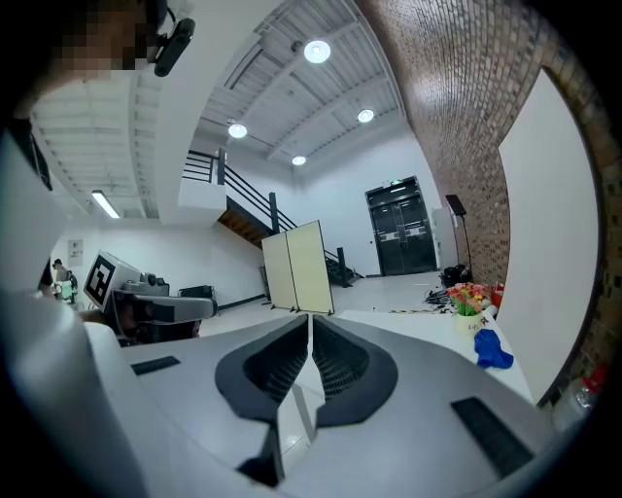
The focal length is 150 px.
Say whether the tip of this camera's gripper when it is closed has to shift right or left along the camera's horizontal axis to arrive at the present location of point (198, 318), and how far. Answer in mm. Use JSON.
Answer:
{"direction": "left", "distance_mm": 132}

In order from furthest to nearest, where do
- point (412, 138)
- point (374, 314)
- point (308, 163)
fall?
point (308, 163), point (412, 138), point (374, 314)

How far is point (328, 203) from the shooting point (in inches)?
243.13

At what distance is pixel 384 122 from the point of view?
14.517 feet

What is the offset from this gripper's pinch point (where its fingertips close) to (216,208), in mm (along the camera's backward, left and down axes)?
(-2770, 2102, -873)

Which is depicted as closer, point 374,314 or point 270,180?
point 374,314

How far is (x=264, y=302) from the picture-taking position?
13.739 ft

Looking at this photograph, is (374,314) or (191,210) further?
(191,210)

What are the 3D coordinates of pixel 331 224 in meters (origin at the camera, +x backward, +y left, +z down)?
(-6.123, -0.879, -0.904)

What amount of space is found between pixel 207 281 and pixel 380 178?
21.845ft

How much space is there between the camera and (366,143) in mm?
5026

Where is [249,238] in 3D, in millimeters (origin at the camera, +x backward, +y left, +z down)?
(-4747, 2100, -228)

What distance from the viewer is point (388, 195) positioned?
16.017 ft

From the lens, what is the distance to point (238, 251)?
176.40 inches

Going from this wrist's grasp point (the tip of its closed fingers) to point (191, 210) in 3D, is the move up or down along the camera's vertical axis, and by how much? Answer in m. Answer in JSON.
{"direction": "up", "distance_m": 0.809}

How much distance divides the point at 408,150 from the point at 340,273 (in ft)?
16.719

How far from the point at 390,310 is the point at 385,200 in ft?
13.481

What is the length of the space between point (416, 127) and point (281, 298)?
636.1 cm

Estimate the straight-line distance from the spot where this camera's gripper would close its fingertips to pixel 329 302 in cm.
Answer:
279.3

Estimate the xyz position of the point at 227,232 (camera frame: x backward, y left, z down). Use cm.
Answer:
(-431.3, 266.3, -40.2)

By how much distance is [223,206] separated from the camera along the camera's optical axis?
3.002 m

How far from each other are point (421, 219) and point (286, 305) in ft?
16.446

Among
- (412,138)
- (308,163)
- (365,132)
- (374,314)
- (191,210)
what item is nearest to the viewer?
(374,314)

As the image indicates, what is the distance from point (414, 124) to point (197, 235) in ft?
24.310

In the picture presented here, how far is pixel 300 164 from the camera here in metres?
6.962

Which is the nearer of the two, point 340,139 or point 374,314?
point 374,314

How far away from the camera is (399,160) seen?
14.436ft
